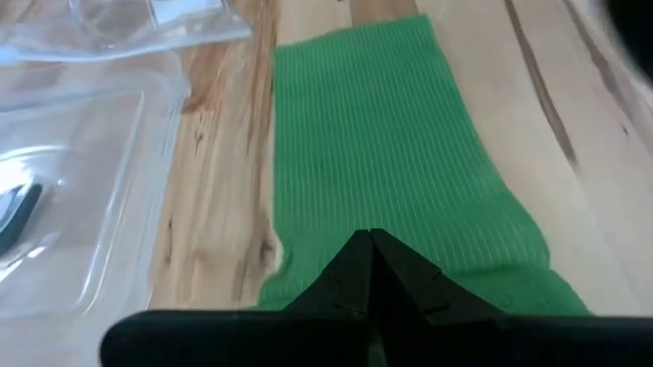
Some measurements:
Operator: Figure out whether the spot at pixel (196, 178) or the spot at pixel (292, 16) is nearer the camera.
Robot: the spot at pixel (196, 178)
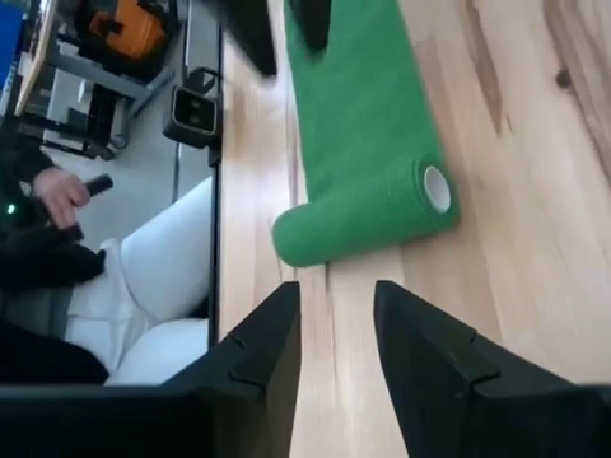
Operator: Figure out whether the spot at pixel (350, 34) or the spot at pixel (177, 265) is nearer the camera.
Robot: the spot at pixel (350, 34)
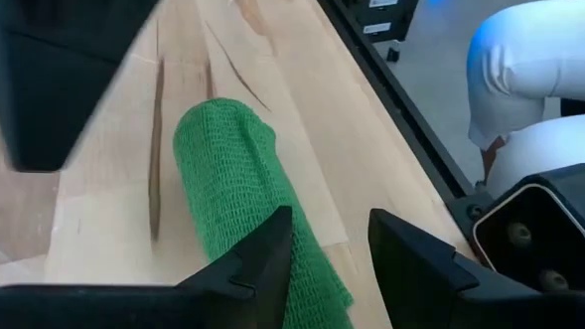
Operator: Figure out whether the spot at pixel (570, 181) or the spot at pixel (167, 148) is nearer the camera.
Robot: the spot at pixel (570, 181)
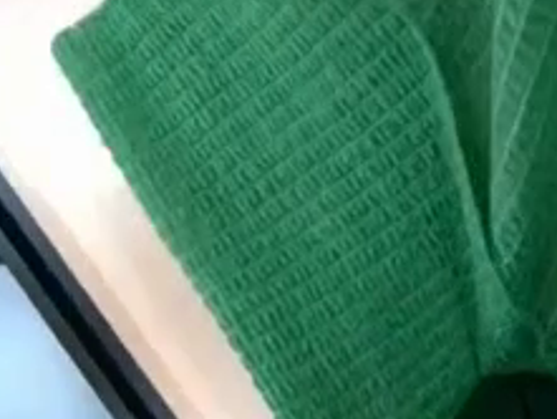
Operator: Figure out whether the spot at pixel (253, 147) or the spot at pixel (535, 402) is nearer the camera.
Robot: the spot at pixel (535, 402)
